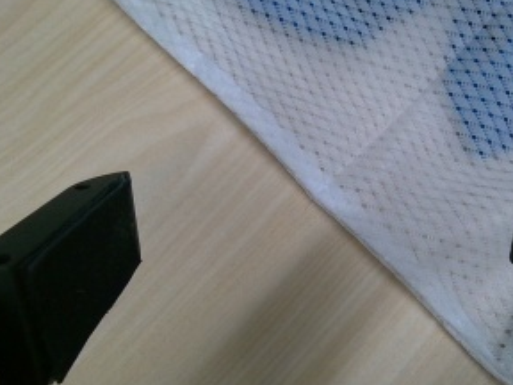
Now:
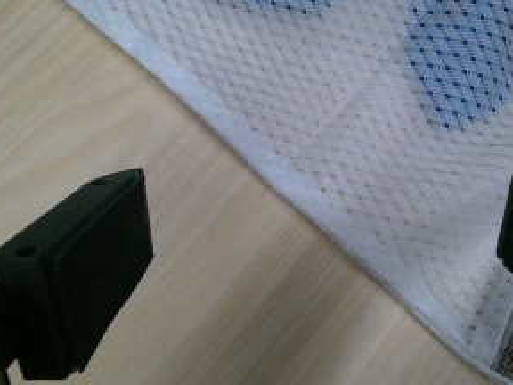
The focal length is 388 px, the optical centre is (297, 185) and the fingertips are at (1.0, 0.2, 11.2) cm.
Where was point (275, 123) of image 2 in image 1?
[321, 142]
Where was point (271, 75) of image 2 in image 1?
[319, 99]
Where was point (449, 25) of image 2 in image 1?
[485, 61]
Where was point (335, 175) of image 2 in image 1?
[376, 193]
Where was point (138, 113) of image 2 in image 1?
[195, 126]
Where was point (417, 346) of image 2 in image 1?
[448, 360]
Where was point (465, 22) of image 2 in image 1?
[501, 59]
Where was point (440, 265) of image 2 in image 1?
[471, 284]
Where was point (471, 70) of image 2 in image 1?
[505, 103]
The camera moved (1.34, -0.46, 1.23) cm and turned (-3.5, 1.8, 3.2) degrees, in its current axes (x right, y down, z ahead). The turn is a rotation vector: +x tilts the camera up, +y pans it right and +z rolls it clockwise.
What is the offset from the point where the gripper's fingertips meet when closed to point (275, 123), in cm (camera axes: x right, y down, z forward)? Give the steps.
Same point in image 1: (321, 142)
Lens distortion: small
Without the rotation = (321, 142) rotated by (3.5, -1.8, -3.2) degrees = (306, 117)
Shift in x = 306 - 275 = 31 px
Pixels from centre = 306 - 297 = 9 px
Depth = (focal length * move right - pixels from centre * move ahead) / shift = (388 * 1.34 - 9 * 1.23) / 31 = (519.92 - 11.07) / 31 = 508.85 / 31 = 16.4 cm
Right of the camera = (x - centre x) * depth / focal length = (275 - 297) * 16.4 / 388 = -0.9 cm
Down from the camera = (y - centre y) * depth / focal length = (123 - 185) * 16.4 / 388 = -2.6 cm
Offset = (right, down, depth) - fingertips = (-0.9, -2.6, 16.4) - (1.0, 0.2, 11.2) = (-1.9, -2.8, 5.2) cm
Would closing now pinch that exact spot? no
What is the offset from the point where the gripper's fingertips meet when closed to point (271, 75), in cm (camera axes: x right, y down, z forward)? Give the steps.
Same point in image 1: (319, 99)
Lens distortion: small
Without the rotation = (319, 99) rotated by (3.5, -1.8, -3.2) degrees = (301, 73)
Shift in x = 301 - 271 = 30 px
Pixels from centre = 301 - 297 = 4 px
Depth = (focal length * move right - pixels from centre * move ahead) / shift = (388 * 1.34 - 4 * 1.23) / 30 = (519.92 - 4.92) / 30 = 515 / 30 = 17.2 cm
Right of the camera = (x - centre x) * depth / focal length = (271 - 297) * 17.2 / 388 = -1.2 cm
Down from the camera = (y - centre y) * depth / focal length = (75 - 185) * 17.2 / 388 = -4.9 cm
Offset = (right, down, depth) - fingertips = (-1.2, -4.9, 17.2) - (1.0, 0.2, 11.2) = (-2.2, -5.1, 6.0) cm
Would closing now pinch that exact spot? no
